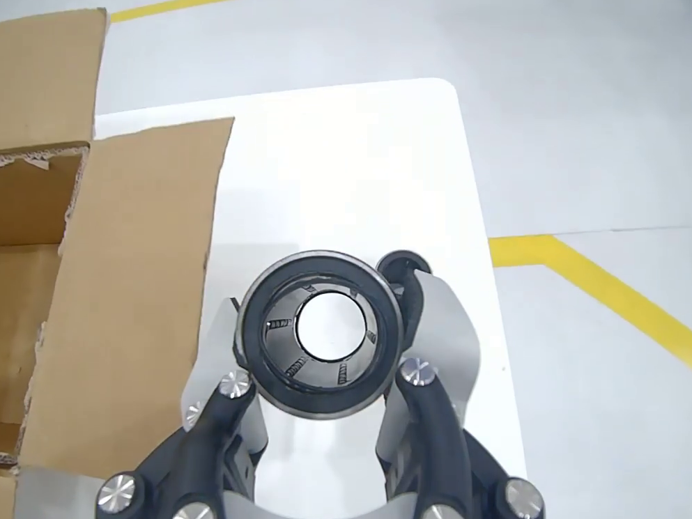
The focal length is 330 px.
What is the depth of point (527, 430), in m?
0.840
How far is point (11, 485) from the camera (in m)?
0.181
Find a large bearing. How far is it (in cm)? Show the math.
Pixel: (306, 383)
Opposite edges: (277, 262), (365, 406)
Size in pixels = √((365 − 277)² + (406 − 262)²) = 169 px
True size ≈ 5.2 cm
Distance = focal length × true size ÷ size in pixels = 330 × 5.2 ÷ 169 = 10.2 cm
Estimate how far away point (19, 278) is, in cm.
39.4
